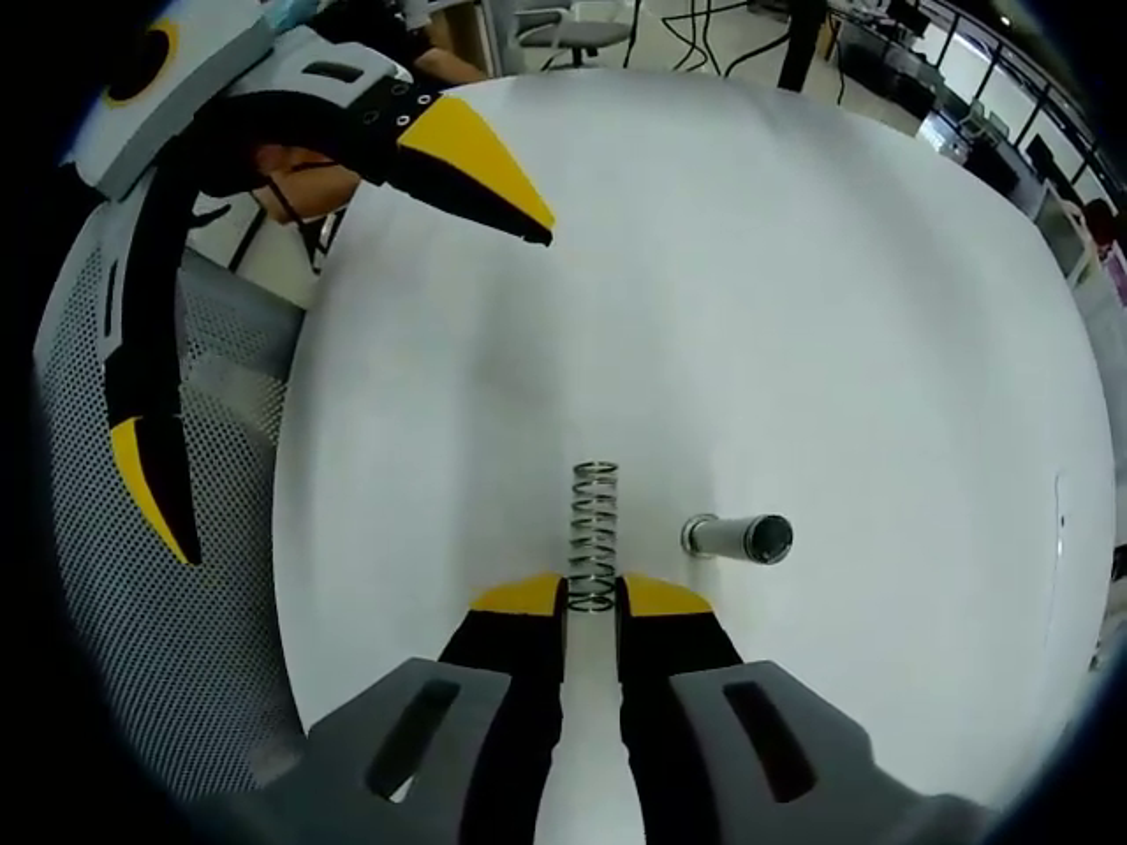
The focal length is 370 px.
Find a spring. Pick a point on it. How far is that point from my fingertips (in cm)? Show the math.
Where the fingertips would meet: at (589, 586), depth ≈ 12.5 cm
Spring: at (592, 555), depth ≈ 12.1 cm
Forward = object depth − fingertip depth = 12.1 − 12.5 = -0.4 cm
Right of the fingertips ≈ 0.1 cm
Down from the fingertips ≈ -1.4 cm
Total distance = √(forward² + right² + down²) = √((-0.4)² + 0.1² + (-1.4)²) = 1.5 cm
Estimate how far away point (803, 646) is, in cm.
10.7
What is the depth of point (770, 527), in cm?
7.0
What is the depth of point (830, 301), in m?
0.152
